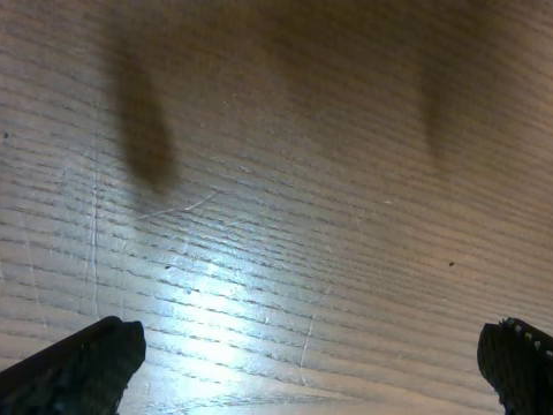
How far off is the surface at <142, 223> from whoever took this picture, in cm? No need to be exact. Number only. 14
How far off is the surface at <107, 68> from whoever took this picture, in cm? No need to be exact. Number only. 12
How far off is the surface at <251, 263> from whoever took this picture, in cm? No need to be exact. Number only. 15
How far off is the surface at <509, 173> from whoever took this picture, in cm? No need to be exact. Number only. 14
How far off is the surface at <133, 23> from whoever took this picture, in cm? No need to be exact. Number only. 11
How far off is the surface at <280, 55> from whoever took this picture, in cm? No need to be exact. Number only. 12
